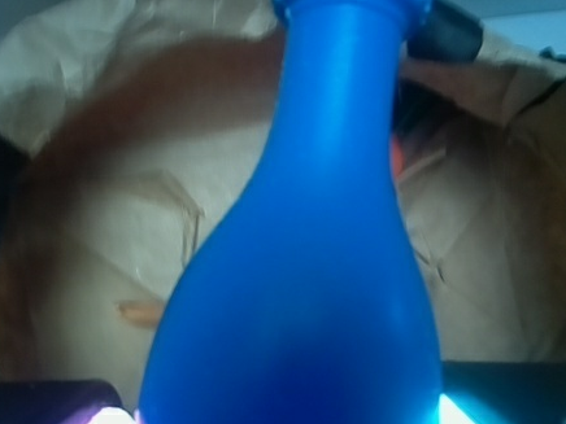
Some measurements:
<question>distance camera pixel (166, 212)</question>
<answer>21.0 centimetres</answer>
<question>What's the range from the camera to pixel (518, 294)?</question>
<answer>20.3 centimetres</answer>
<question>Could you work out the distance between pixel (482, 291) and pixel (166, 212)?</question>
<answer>15.7 centimetres</answer>
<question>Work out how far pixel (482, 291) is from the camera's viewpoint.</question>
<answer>20.5 centimetres</answer>
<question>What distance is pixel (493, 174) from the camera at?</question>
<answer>20.6 centimetres</answer>
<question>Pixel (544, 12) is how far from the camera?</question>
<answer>21.3 centimetres</answer>
